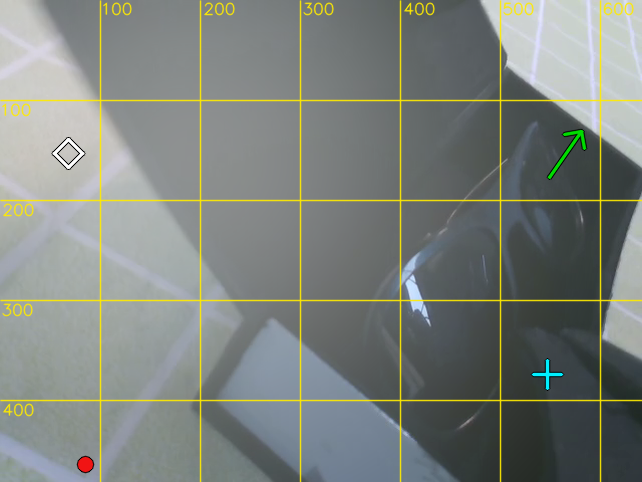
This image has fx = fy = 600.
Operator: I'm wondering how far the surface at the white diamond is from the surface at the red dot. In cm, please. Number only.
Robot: 7.9
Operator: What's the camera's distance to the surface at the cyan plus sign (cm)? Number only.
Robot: 9.3
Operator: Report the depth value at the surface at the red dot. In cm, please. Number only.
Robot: 11.5
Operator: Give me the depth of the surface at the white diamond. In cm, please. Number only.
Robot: 15.5
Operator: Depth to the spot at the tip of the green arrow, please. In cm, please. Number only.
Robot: 20.3
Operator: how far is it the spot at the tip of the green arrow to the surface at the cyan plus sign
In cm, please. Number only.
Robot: 13.5
